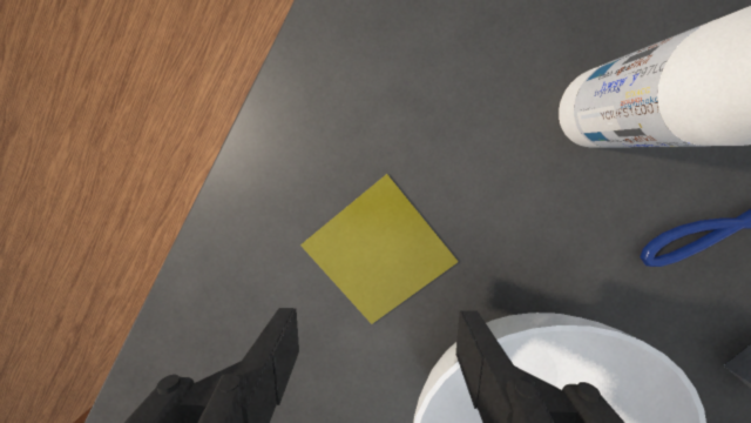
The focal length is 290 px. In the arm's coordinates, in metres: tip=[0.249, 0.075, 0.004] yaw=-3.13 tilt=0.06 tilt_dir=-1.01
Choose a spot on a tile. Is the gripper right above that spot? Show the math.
Tile: at (379, 250)
Spot straight below the gripper: (383, 246)
Error right in the image ~ -0.002 m
Error up in the image ~ -0.003 m
Image right, in the arm's axes = (cos(yaw), sin(yaw)) = (cos(-3.13), sin(-3.13)) = (-1.000, -0.012)
Image up, in the arm's axes = (-sin(yaw), cos(yaw)) = (0.012, -1.000)
Move = error right * image right + error up * image up = -0.002 * (-1.000, -0.012) + (-0.003) * (0.012, -1.000) = (0.002, 0.003) m
Target = tip + move = (0.249, 0.075) + (0.002, 0.003) = (0.251, 0.078) m
Distance to move = sqrt(0.002**2 + 0.003**2) = 0.004 m
Lined up (within 0.02 m)? 0.004 < 0.02, so yes
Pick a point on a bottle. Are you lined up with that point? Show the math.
Bottle: at (668, 92)
Spot straight below the gripper: (383, 246)
Error right in the image ~ 0.109 m
Error up in the image ~ 0.089 m
Image right, in the arm's axes = (cos(yaw), sin(yaw)) = (cos(-3.13), sin(-3.13)) = (-1.000, -0.012)
Image up, in the arm's axes = (-sin(yaw), cos(yaw)) = (0.012, -1.000)
Move = error right * image right + error up * image up = 0.109 * (-1.000, -0.012) + 0.089 * (0.012, -1.000) = (-0.108, -0.090) m
Target = tip + move = (0.249, 0.075) + (-0.108, -0.090) = (0.141, -0.015) m
Distance to move = sqrt((-0.108)**2 + (-0.090)**2) = 0.141 m
Lined up (within 0.02 m)? 0.141 >= 0.02, so no
